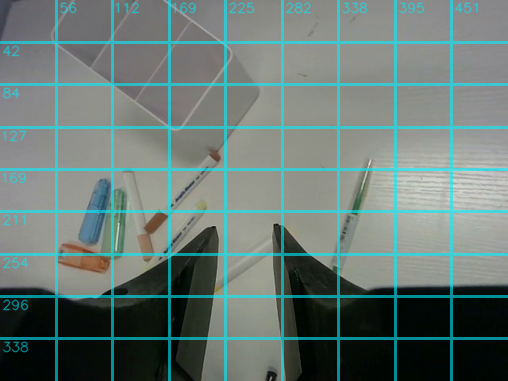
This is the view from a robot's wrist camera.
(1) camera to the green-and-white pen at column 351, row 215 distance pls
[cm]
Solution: It's roughly 27.9 centimeters from the lens.
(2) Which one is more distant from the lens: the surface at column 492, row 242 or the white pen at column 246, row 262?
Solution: The white pen at column 246, row 262 is farther.
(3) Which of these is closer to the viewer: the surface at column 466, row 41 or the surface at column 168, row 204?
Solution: The surface at column 466, row 41, it seems.
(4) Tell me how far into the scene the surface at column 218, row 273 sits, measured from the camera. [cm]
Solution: The camera is 32.3 centimeters from the surface at column 218, row 273.
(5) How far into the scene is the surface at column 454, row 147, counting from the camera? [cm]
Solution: Close to 26.3 centimeters.
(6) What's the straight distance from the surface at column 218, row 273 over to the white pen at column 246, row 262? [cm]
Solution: They're about 3.5 centimeters apart.
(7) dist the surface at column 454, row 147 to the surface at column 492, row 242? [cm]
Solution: Approximately 8.1 centimeters.
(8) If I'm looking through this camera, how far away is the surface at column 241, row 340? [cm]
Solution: About 29.9 centimeters from the camera.
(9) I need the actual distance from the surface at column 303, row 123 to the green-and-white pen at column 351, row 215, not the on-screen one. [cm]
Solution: It's about 10.8 centimeters.
